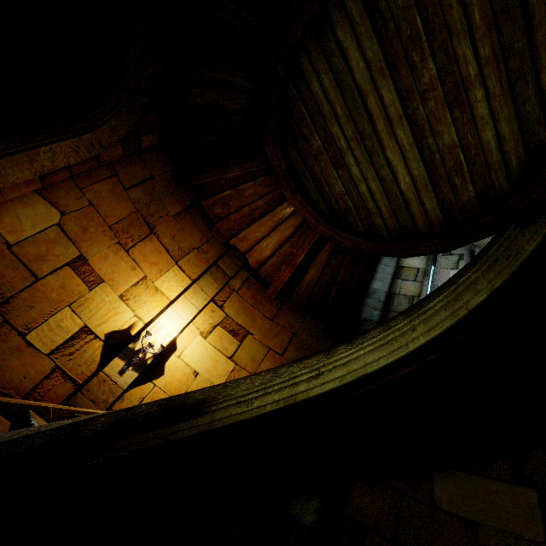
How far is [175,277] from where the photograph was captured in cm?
561

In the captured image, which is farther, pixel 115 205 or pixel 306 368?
pixel 115 205

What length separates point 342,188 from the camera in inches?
168

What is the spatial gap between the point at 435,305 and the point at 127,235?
504 cm

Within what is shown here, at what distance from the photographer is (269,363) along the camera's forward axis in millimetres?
5711

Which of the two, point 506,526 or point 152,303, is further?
point 152,303

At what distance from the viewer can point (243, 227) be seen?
621 centimetres

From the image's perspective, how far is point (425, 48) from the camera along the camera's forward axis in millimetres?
2918

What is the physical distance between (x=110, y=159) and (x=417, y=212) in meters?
5.04

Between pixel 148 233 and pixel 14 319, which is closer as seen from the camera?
pixel 14 319

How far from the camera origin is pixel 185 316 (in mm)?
5340

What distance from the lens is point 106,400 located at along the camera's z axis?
4.16 metres

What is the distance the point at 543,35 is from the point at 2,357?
7.03 metres

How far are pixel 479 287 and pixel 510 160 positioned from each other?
149cm

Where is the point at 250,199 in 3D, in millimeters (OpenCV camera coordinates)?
(-466, -1521, 5625)

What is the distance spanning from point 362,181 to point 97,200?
431 centimetres

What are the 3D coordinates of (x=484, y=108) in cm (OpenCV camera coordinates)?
(231, -179, 298)

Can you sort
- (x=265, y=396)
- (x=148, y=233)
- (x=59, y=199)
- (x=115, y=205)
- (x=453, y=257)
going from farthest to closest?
(x=453, y=257)
(x=148, y=233)
(x=115, y=205)
(x=59, y=199)
(x=265, y=396)

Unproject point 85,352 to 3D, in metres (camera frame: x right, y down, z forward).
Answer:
(-2.96, 1.26, 4.31)

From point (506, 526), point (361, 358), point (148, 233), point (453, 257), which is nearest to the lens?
point (361, 358)

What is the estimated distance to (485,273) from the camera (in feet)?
10.4

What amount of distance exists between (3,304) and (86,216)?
167 cm

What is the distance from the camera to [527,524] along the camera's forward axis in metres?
3.20
